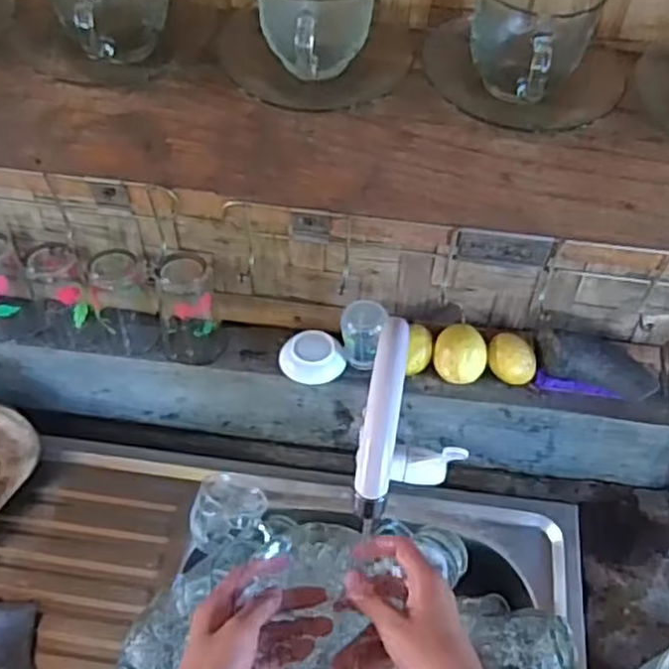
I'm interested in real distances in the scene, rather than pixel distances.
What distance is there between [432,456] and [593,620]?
8.93 inches

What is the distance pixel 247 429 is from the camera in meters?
0.815

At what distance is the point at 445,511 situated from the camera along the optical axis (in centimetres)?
76.4

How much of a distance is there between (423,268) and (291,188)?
29.9 cm

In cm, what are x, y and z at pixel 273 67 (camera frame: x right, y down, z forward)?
(-4.2, -18.6, 49.6)

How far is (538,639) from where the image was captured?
24.53 inches

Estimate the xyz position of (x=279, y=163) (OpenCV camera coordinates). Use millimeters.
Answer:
(-36, -111, 459)

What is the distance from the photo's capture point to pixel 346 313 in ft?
2.356

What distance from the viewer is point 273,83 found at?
489mm

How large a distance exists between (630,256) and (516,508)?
408 mm

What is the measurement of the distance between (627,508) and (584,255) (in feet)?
1.423

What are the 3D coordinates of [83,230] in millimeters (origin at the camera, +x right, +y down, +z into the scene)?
(-269, -111, 758)

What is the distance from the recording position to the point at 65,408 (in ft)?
2.773

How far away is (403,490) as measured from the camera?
77.9 cm

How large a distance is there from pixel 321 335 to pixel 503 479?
0.267m

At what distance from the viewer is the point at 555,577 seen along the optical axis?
2.355 feet

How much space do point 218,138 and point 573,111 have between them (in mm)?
238

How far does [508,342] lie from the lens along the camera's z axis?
0.709 metres
